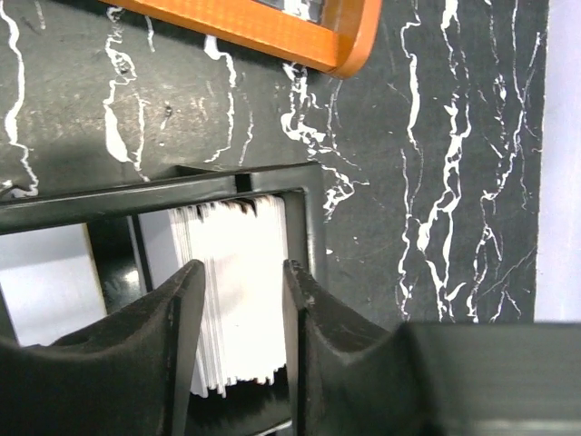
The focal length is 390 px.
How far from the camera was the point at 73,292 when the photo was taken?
16.5 centimetres

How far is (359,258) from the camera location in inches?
10.94

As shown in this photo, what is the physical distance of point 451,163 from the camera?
1.004 feet

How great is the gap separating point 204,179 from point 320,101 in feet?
0.432

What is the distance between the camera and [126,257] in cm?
17.6

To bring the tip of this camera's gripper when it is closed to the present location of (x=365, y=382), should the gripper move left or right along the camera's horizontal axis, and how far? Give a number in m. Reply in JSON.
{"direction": "right", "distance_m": 0.028}

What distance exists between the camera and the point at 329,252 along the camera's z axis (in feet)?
0.866

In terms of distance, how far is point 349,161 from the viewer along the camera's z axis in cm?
26.1

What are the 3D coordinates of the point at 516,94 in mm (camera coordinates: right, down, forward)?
(181, -99, 330)

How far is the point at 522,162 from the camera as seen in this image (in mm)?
347

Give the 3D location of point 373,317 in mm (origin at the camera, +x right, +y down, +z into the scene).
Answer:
(60, 73, 293)

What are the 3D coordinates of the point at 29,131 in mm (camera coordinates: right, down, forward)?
(-120, -40, 172)

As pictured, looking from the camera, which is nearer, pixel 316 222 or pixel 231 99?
pixel 316 222

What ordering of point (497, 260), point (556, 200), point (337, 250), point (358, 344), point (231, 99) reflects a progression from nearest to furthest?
1. point (358, 344)
2. point (231, 99)
3. point (337, 250)
4. point (497, 260)
5. point (556, 200)

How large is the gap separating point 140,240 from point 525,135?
0.325 m

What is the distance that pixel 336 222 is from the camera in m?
0.263

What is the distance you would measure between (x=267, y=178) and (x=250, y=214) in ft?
0.078

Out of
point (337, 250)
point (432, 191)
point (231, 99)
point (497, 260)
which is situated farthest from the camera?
point (497, 260)

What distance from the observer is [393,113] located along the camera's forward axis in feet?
0.892

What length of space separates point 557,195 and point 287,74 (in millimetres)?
297

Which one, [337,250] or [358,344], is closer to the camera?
[358,344]

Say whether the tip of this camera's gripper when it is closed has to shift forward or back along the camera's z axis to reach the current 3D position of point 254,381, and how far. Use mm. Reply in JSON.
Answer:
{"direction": "forward", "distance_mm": 34}

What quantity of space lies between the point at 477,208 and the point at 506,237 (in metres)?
0.050

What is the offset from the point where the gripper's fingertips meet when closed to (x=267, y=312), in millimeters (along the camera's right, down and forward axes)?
(8, 22, 25)

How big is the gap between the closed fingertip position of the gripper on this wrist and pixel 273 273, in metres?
0.026

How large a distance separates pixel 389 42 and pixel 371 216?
4.52 inches

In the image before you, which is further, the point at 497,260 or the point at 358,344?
the point at 497,260
